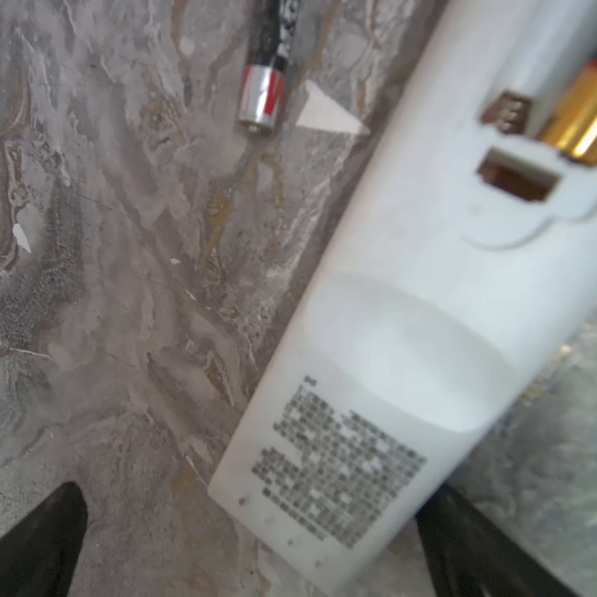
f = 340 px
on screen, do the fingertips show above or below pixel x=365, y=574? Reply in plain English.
The fingertips appear above pixel x=365, y=574 in the image.
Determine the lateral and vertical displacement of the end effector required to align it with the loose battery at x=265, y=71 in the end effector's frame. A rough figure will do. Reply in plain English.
The sideways and vertical offset from the gripper's axis to the loose battery at x=265, y=71 is 0.01 meters right and 0.10 meters up.
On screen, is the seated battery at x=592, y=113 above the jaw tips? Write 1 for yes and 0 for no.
1.
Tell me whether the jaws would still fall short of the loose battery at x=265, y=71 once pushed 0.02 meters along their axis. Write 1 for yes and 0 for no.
1
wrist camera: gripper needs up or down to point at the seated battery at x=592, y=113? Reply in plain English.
Head up to aim at the seated battery at x=592, y=113.
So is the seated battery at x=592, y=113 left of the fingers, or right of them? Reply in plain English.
I'd say right.
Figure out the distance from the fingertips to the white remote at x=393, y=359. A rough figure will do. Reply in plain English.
roughly 0.06 meters
